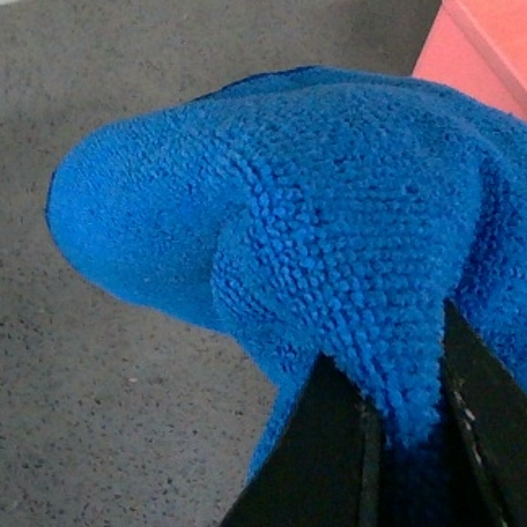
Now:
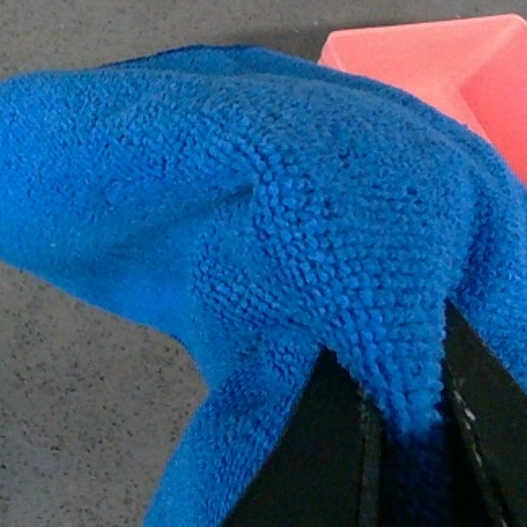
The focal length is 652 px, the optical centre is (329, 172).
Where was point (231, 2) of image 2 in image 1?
out of view
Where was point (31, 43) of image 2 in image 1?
[160, 36]
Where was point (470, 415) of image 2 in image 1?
on the gripper
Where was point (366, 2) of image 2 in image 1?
out of view
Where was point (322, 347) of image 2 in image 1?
on the gripper
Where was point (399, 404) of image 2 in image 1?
on the gripper
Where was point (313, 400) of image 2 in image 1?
on the gripper
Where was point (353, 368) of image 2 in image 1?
on the gripper
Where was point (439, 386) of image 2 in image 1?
on the gripper
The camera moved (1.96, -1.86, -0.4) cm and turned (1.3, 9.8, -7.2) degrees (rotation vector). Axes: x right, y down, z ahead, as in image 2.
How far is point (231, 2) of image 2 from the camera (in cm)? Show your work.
Match in image 1: out of view, so can't triangulate
Depth ~ 59.1 cm
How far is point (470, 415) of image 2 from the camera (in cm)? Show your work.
Match in image 1: it moves with the camera, so can't triangulate
Depth ~ 7.0 cm
